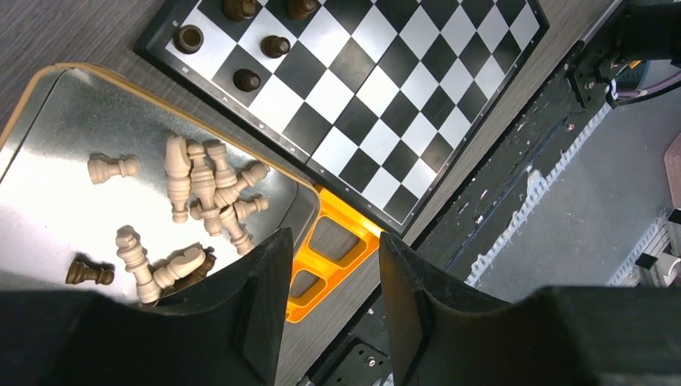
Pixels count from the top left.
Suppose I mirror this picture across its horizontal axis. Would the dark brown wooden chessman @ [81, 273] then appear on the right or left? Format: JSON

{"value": "left"}

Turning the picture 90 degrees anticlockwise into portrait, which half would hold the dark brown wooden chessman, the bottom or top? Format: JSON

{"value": "bottom"}

